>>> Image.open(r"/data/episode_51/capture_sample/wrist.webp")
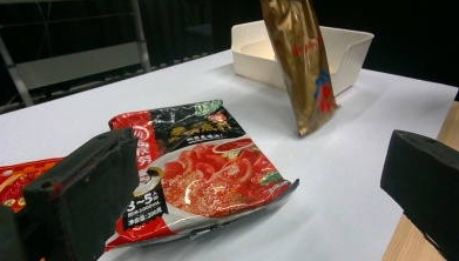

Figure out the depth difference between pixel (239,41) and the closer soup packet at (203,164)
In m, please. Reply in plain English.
How much farther pixel (239,41) is than the soup packet at (203,164) from the camera: 0.288 metres.
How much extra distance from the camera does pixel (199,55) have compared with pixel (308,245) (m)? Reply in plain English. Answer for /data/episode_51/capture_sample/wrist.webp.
Along the optical axis, pixel (199,55) is offset behind pixel (308,245) by 2.608 metres.
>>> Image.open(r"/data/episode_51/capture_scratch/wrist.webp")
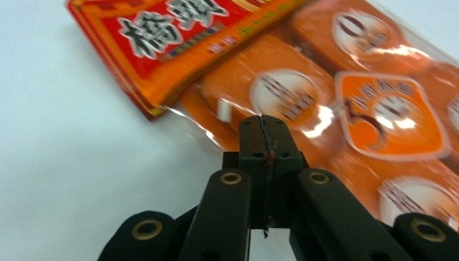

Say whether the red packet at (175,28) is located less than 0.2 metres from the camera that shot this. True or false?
True
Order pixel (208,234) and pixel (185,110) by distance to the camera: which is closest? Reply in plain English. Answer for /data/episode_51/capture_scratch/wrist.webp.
In the comparison between pixel (208,234) and pixel (185,110), the closer to the camera is pixel (208,234).
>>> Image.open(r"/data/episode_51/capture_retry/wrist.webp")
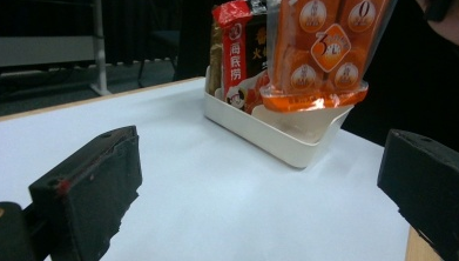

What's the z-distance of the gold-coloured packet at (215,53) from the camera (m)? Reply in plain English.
The camera sees the gold-coloured packet at (215,53) at a depth of 0.425 metres.
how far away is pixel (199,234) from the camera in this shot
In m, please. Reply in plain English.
The z-distance from the camera to pixel (199,234) is 0.261 metres.
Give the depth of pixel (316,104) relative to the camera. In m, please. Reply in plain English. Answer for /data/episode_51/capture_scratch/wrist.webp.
The depth of pixel (316,104) is 0.134 metres.
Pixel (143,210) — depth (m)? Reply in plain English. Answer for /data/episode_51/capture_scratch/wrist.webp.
The depth of pixel (143,210) is 0.126 metres.
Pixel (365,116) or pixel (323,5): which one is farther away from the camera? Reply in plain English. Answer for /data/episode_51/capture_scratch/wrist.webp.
Between pixel (323,5) and pixel (365,116), the one that lies farther from the camera is pixel (323,5).
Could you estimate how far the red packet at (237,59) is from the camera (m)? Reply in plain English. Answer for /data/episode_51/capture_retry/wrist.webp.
The red packet at (237,59) lies at roughly 0.401 metres from the camera.
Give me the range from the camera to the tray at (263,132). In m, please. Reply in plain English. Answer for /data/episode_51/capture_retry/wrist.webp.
In camera coordinates, the tray at (263,132) has a depth of 0.394 metres.
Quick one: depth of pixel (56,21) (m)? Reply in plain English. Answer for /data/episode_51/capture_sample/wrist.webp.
Relative to the camera, pixel (56,21) sits at a depth of 1.660 metres.
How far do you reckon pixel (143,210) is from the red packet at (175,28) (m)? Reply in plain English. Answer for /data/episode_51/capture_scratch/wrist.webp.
A straight line from pixel (143,210) to the red packet at (175,28) would be 0.107 metres long.
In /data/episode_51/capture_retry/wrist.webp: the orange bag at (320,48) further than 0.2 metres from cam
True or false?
True
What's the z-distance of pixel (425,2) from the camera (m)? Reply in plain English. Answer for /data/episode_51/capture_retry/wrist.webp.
The depth at pixel (425,2) is 0.343 metres.
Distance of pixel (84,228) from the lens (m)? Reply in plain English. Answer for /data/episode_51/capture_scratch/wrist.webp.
In camera coordinates, pixel (84,228) has a depth of 0.121 metres.
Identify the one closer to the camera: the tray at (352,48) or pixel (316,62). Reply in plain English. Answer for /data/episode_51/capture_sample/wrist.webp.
From the camera's viewpoint, the closer of the tray at (352,48) and pixel (316,62) is pixel (316,62).
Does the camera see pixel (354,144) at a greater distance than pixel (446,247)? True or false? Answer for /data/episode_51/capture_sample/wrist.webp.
True
